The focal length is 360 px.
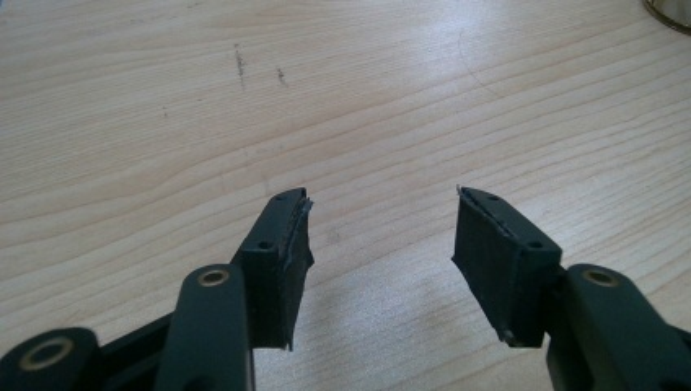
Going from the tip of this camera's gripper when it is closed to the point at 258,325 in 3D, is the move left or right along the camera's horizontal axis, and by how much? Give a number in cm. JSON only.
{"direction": "left", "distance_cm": 2.8}

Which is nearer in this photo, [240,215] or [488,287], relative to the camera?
[488,287]

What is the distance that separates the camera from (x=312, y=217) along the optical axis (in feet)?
0.482

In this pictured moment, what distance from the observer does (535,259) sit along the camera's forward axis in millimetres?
70

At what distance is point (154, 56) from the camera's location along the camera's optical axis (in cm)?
21.0

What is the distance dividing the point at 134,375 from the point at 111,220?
0.115 meters

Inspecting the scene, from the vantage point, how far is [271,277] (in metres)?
0.073

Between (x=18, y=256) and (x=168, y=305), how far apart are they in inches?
2.90

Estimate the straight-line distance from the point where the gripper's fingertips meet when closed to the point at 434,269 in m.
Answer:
0.036

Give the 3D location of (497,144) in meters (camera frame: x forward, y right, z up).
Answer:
(0.160, 0.069, 0.023)

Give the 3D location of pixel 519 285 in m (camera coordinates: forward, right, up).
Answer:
(0.073, 0.036, -0.019)

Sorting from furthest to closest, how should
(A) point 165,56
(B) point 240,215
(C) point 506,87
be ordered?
(A) point 165,56 > (C) point 506,87 > (B) point 240,215

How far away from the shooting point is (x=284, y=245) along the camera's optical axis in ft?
0.251

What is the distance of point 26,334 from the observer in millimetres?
130

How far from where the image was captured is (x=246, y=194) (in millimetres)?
155

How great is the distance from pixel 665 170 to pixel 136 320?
0.723 ft

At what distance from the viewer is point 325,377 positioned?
0.116 metres

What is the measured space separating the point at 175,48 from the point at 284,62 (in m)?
0.072

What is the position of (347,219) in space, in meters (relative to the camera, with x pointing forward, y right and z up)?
(0.146, 0.001, -0.010)

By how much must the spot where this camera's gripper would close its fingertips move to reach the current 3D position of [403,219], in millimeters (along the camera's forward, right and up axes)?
(31, 14, -2)

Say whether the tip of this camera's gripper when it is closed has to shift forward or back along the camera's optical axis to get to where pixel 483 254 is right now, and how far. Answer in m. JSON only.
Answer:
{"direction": "back", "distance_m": 0.027}

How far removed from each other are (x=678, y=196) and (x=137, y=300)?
21.7cm

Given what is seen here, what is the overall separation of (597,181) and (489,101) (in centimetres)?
6.0

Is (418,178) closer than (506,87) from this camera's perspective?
Yes

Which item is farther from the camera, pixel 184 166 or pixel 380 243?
pixel 184 166

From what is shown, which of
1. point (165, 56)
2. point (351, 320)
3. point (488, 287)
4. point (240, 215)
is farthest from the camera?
point (165, 56)

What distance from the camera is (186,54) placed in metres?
0.208
